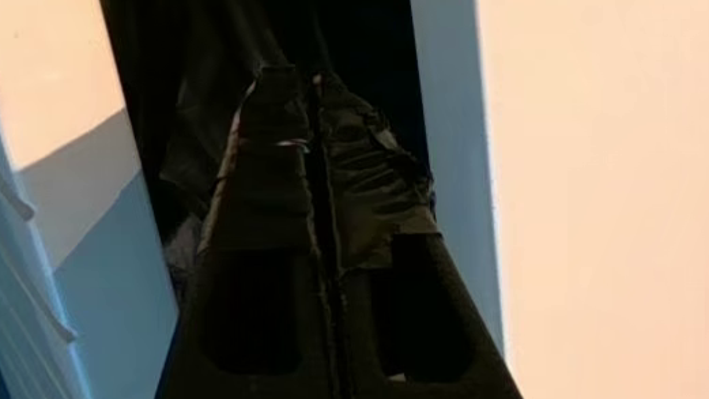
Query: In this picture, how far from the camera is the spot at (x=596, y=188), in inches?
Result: I'd estimate 7.6 in.
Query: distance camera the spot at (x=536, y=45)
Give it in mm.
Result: I'd say 167 mm.
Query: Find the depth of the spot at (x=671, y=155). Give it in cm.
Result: 20.5 cm, roughly.
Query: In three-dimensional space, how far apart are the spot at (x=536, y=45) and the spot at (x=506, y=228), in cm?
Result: Roughly 3.6 cm.
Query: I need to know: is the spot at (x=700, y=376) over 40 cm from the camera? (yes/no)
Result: no
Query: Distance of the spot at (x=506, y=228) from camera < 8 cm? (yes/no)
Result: no
